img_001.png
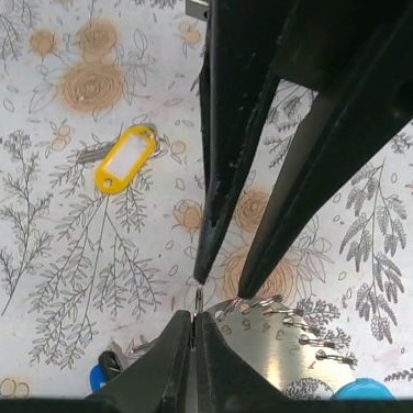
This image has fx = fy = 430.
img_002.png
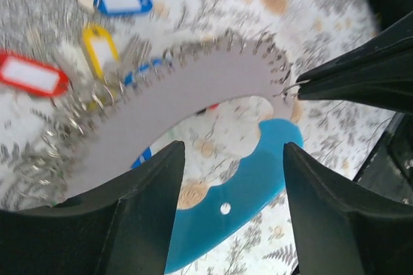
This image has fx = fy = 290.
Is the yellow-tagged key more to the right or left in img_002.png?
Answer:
Left
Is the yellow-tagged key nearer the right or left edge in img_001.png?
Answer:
Left
